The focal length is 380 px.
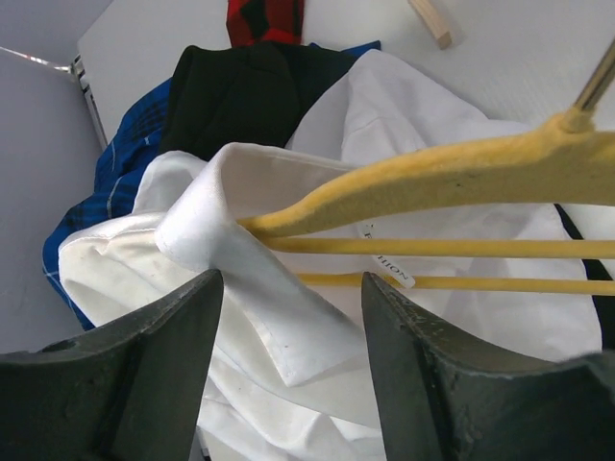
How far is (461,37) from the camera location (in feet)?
1.11

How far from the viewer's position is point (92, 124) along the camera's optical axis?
2.072 feet

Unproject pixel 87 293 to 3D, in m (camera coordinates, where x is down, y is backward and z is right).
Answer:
(0.030, -0.186, -0.109)

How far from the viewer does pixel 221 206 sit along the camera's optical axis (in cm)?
11.4

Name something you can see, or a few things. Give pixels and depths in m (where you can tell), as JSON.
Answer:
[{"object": "yellow hanger", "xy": [461, 173]}, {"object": "collar", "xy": [207, 216], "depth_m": 0.118}]

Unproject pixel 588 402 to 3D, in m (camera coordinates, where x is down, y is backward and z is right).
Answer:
(0.015, -0.033, 0.025)

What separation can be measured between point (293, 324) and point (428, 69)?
0.994 feet

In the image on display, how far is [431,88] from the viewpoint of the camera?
0.32m

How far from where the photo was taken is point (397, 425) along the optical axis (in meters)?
0.09

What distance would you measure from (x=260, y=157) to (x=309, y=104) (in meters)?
0.20

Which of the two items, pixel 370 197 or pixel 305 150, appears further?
pixel 305 150

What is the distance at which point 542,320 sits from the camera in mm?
236

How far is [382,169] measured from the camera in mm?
92

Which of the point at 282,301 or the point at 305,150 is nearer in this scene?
the point at 282,301

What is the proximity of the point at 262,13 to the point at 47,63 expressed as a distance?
423 mm

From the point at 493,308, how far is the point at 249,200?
186 mm

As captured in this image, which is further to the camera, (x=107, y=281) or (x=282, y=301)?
(x=107, y=281)

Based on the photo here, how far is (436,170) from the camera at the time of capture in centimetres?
8.7
